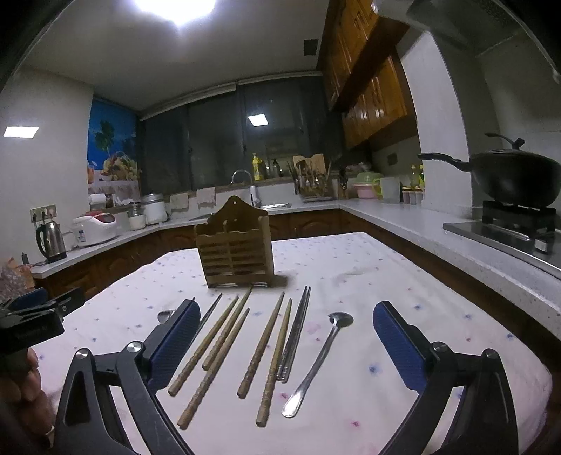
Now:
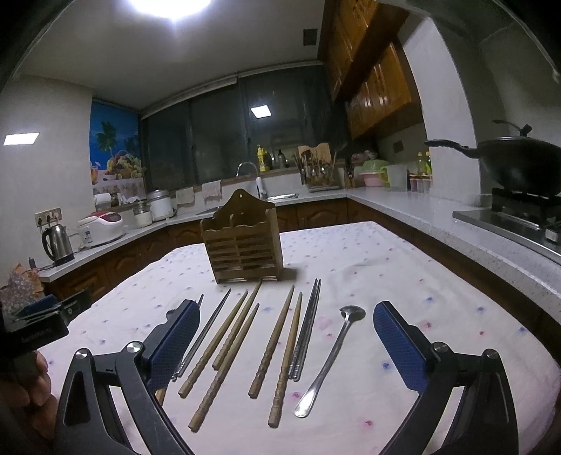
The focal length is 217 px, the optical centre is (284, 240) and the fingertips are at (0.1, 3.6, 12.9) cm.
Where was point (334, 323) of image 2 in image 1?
[322, 328]
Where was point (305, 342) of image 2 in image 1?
[294, 346]
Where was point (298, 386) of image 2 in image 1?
[286, 387]
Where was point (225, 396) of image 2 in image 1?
[214, 395]
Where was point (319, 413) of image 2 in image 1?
[306, 414]
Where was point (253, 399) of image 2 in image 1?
[241, 398]
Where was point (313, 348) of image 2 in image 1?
[302, 351]
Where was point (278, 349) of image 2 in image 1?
[267, 352]
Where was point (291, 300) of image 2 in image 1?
[281, 305]
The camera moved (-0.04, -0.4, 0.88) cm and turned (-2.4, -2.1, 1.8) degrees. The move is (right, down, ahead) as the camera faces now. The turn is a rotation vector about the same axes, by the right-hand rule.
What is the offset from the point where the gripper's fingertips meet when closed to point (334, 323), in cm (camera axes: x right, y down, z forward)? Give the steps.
Match in image 1: (322, 328)
Lens distortion: small
Corrected for the turn = (322, 328) rotated by (2.4, 2.1, -1.8) degrees = (332, 317)
Disparity in y = 317 − 323 = -6 px, too small to triangulate
Estimated depth ≈ 26.0 cm
Right of the camera ≈ 6.4 cm
Down from the camera ≈ 10.8 cm
From the fingertips = (right, down, depth) − fingertips = (6.4, 10.8, 26.0) − (0.1, 3.6, 12.9) = (6.3, 7.2, 13.1) cm
Is that point where the fingertips would close? no
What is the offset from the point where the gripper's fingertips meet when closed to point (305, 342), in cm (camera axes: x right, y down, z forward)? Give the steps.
Match in image 1: (294, 346)
Lens distortion: small
Corrected for the turn = (294, 346) rotated by (2.4, 2.1, -1.8) degrees = (305, 335)
Disparity in y = 335 − 342 = -7 px, too small to triangulate
Estimated depth ≈ 23.5 cm
Right of the camera ≈ 2.5 cm
Down from the camera ≈ 12.2 cm
From the fingertips = (right, down, depth) − fingertips = (2.5, 12.2, 23.5) − (0.1, 3.6, 12.9) = (2.4, 8.6, 10.6) cm
Is that point where the fingertips would close? no
